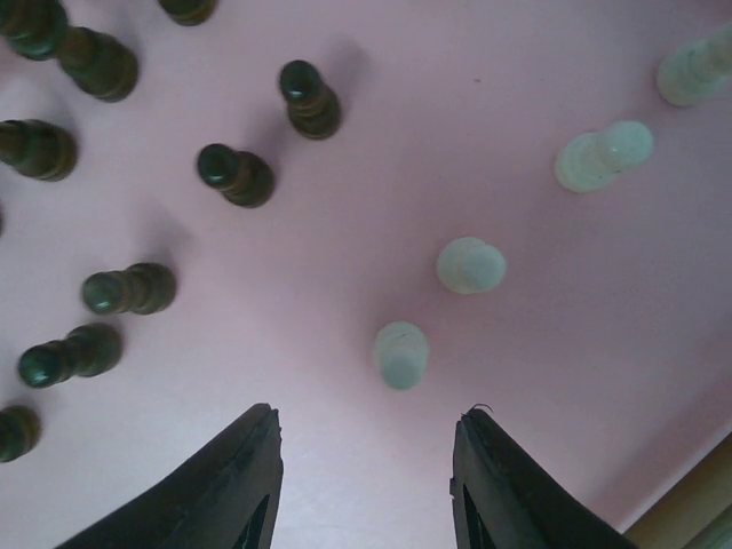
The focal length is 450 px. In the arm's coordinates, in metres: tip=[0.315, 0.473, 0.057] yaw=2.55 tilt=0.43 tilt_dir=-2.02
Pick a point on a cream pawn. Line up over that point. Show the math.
Cream pawn: pixel (400, 352)
Spot straight below the gripper: (380, 384)
Gap right in the picture: about 0.006 m
Gap up in the picture: about 0.015 m
Picture right, in the arm's axes = (cos(yaw), sin(yaw)) = (cos(2.55), sin(2.55)) = (-0.830, 0.558)
Picture up, in the arm's axes = (-sin(yaw), cos(yaw)) = (-0.558, -0.830)
Move = gap right * picture right + gap up * picture up = 0.006 * (-0.830, 0.558) + 0.015 * (-0.558, -0.830) = (-0.013, -0.009) m
Target = tip + move = (0.315, 0.473) + (-0.013, -0.009) = (0.302, 0.464) m
Distance to move = sqrt((-0.013)^2 + (-0.009)^2) = 0.016 m
Already lined up (within 0.02 m)? 0.016 < 0.02, so yes
